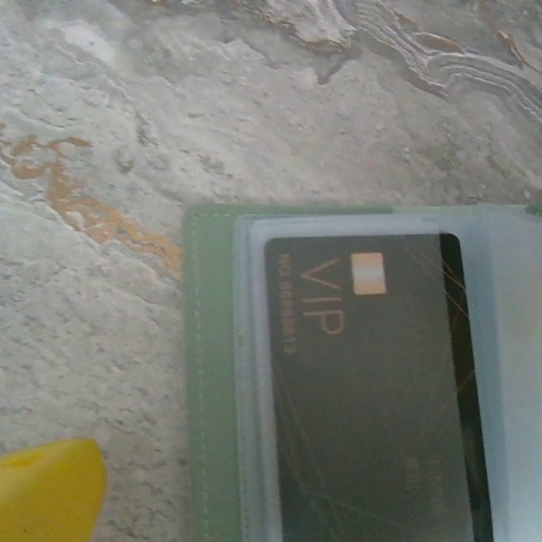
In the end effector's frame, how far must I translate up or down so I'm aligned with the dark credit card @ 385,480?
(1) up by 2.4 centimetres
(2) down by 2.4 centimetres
2

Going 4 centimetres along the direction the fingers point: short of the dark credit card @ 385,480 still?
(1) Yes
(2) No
2

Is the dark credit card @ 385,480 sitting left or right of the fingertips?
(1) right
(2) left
1

